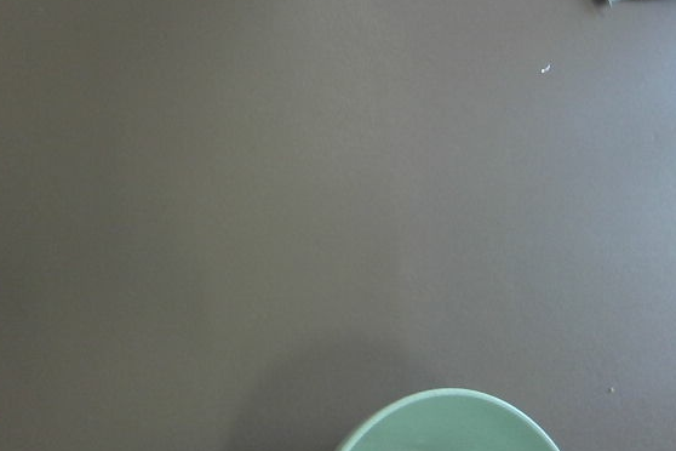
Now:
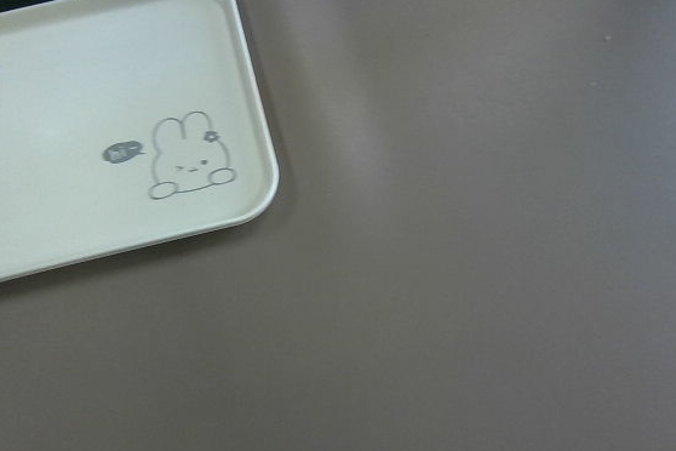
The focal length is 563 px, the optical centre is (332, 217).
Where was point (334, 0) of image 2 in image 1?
out of view
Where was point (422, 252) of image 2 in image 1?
out of view
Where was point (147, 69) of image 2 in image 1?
out of view
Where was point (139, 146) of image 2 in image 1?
out of view
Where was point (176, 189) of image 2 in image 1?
out of view
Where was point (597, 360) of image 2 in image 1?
[6, 169]
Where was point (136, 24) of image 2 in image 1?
out of view
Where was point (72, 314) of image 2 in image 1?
out of view
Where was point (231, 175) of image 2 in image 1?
out of view
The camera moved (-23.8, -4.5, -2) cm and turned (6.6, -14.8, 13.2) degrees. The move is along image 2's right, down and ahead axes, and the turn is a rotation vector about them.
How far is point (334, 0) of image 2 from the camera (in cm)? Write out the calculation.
Match in image 1: out of view, so can't triangulate
Estimated depth ≈ 44.4 cm
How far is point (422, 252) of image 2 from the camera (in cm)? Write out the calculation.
Match in image 1: out of view, so can't triangulate
Estimated depth ≈ 36.0 cm
